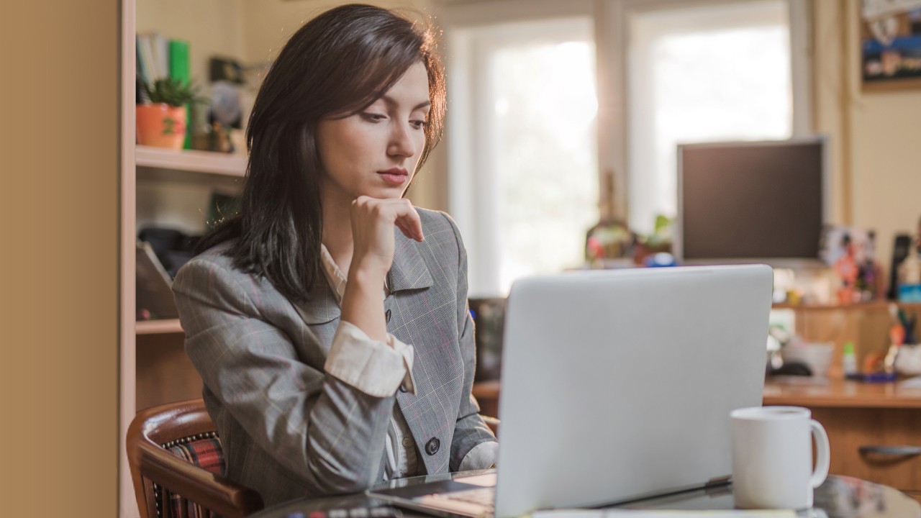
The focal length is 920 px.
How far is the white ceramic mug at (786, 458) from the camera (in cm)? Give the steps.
Opposite edges: (780, 406), (780, 509)
True size ≈ 9.3 cm
Size in pixels = 509 - 406 = 103 px
Distance from the camera = focal length × true size / size in pixels = 920 × 9.3 / 103 = 83.1 cm
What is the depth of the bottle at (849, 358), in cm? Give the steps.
Opposite edges: (848, 341), (850, 376)
True size ≈ 9.4 cm
Size in pixels = √((850 - 848)² + (376 - 341)²) = 35 px
Distance from the camera = focal length × true size / size in pixels = 920 × 9.4 / 35 = 247.1 cm
